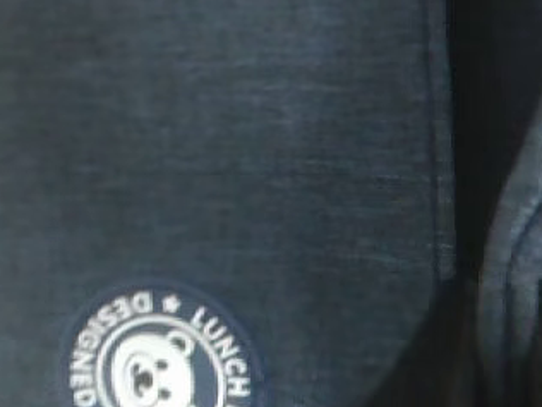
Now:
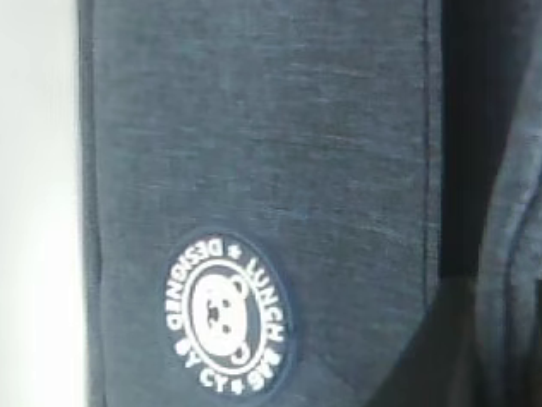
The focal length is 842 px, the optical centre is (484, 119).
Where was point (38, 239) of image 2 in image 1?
out of view
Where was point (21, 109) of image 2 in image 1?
out of view
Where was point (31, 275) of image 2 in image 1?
out of view
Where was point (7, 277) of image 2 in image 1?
out of view
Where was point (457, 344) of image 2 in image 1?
on the gripper
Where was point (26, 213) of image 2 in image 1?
out of view
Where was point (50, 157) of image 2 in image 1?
out of view
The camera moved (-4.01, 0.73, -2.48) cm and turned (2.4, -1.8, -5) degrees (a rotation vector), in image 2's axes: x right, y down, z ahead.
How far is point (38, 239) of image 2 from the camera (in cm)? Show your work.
In image 1: out of view, so can't triangulate
Depth ≈ 24.2 cm
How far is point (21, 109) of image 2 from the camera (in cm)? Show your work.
In image 1: out of view, so can't triangulate
Depth ≈ 23.7 cm
